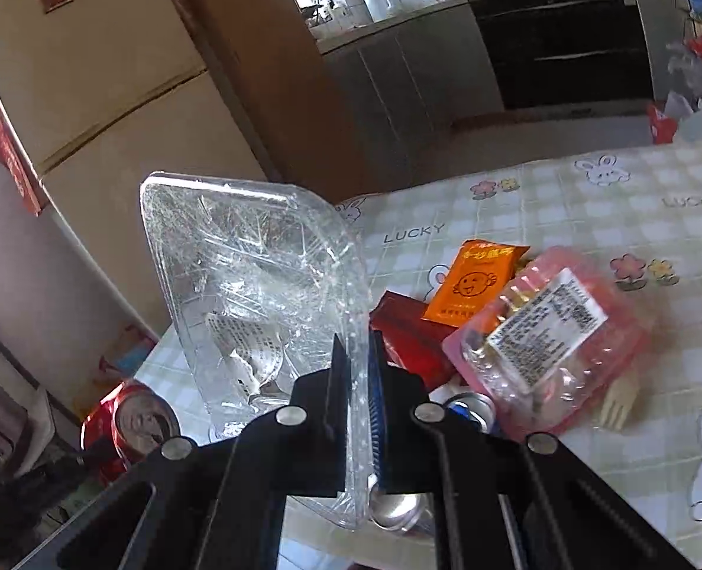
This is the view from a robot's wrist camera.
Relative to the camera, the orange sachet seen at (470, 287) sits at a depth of 33 centimetres.
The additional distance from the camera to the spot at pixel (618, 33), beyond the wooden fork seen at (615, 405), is 89 centimetres.
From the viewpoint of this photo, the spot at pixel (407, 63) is 151 centimetres away.
